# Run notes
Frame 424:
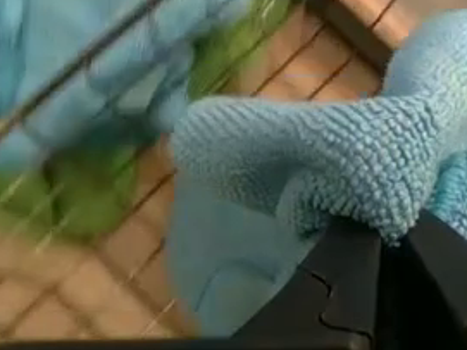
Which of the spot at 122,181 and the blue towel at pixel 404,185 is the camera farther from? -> spot at 122,181
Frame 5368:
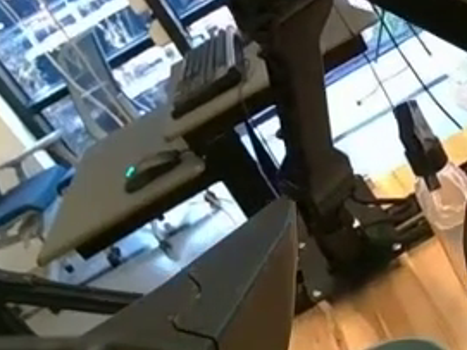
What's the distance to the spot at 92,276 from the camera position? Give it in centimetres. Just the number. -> 327.3
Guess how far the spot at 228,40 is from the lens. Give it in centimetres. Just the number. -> 130.4
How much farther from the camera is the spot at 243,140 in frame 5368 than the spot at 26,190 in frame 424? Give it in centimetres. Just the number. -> 77.3
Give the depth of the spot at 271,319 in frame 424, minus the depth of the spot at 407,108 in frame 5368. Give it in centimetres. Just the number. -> -37.6
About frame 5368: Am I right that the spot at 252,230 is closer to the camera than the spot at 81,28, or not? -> yep
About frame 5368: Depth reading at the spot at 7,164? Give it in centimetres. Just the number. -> 337.7
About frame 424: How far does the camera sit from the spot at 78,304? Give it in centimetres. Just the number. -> 31.6
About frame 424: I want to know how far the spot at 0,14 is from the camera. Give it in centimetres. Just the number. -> 28.7
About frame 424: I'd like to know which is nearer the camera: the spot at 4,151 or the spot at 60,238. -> spot at 4,151
